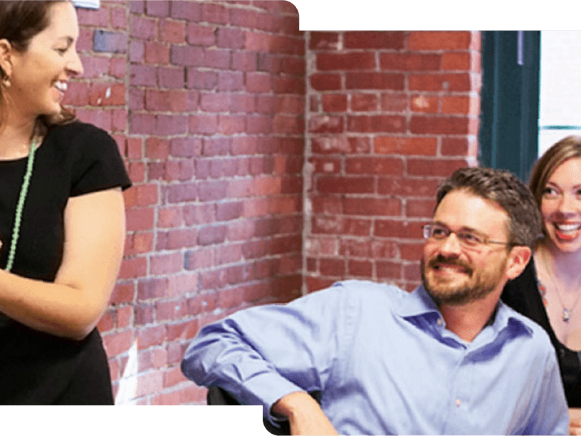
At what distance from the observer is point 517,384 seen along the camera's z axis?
2523mm

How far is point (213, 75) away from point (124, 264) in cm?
49

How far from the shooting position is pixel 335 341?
2.52 meters

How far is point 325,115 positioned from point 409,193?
28 centimetres

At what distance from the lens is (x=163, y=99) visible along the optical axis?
2.69 metres

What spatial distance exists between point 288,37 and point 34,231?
0.75 metres

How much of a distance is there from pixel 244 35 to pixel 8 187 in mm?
661

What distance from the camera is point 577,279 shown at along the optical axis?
2663mm

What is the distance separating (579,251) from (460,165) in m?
0.33

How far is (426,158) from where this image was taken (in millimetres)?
2729

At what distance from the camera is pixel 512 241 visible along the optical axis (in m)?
2.53

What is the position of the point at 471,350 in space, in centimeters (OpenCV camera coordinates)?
(38, 28, 251)

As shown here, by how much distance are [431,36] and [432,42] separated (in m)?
0.01

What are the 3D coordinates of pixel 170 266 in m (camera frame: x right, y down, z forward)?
(-0.28, 0.11, 2.74)

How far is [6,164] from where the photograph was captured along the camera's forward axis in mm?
2519

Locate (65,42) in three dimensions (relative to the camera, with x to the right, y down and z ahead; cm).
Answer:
(-49, -38, 255)

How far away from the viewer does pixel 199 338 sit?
8.49 ft

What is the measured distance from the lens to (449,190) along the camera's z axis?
2.59 meters
